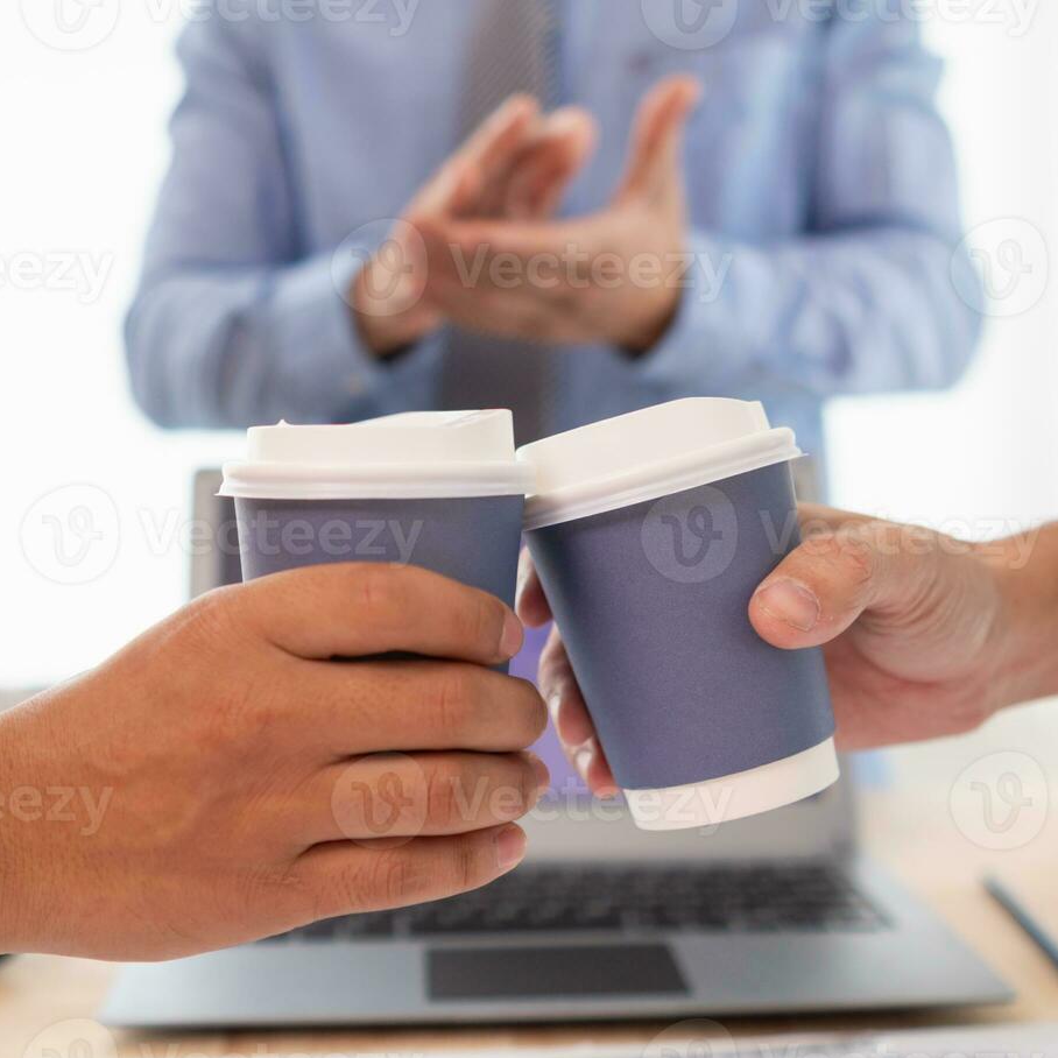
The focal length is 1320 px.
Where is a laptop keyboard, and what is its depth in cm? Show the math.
Location: (632, 904)
Edge pixels: (282, 935), (868, 900)
Size in the image = sqrt((868 - 282)^2 + (935 - 900)^2) = 587 px
True size ≈ 24.1 cm
Depth = focal length * true size / size in the image = 1320 * 24.1 / 587 = 54.2 cm
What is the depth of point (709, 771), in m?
0.34
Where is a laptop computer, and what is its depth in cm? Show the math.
Location: (589, 923)
Edge pixels: (131, 964), (1007, 992)
Size in the image = sqrt((1007 - 131)^2 + (992 - 964)^2) = 876 px
True size ≈ 33.6 cm
Depth = focal length * true size / size in the image = 1320 * 33.6 / 876 = 50.6 cm
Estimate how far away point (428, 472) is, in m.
0.31
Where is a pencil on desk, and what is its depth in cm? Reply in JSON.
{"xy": [1038, 935], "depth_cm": 51.3}
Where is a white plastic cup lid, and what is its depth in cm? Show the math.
Location: (382, 460)
Edge pixels: (224, 467), (522, 460)
Size in the image = sqrt((522 - 224)^2 + (467 - 460)^2) = 298 px
True size ≈ 7.0 cm
Depth = focal length * true size / size in the image = 1320 * 7.0 / 298 = 31.0 cm
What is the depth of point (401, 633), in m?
0.31
